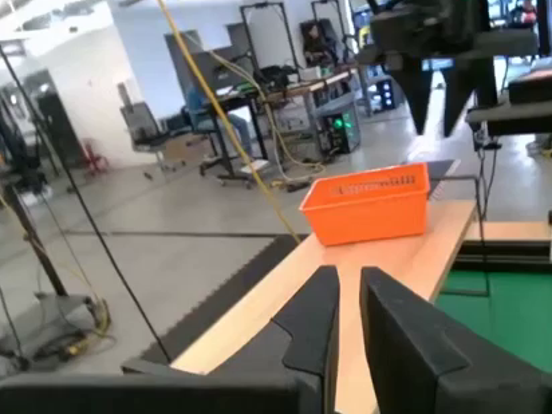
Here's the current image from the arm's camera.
the depth at the surface at (x=66, y=290)?
Around 300 centimeters.
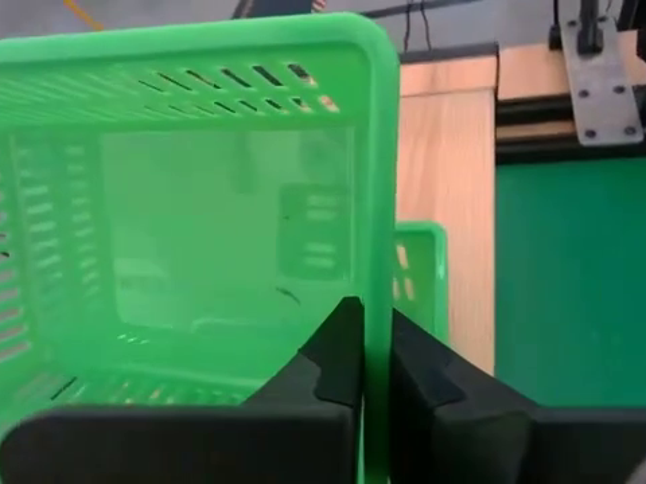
the depth at the surface at (x=599, y=233)?
Around 35 centimeters.
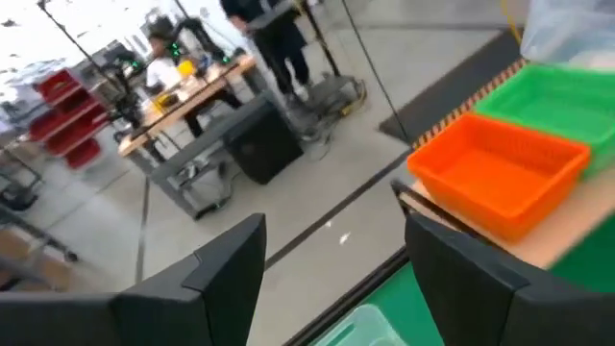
the depth at the surface at (x=455, y=108)?
Around 215 centimeters.
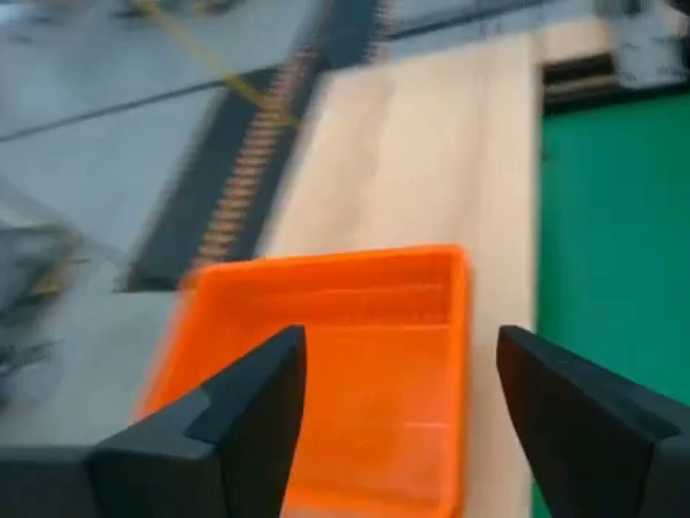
the depth at the surface at (x=641, y=121)?
Around 45 centimeters.
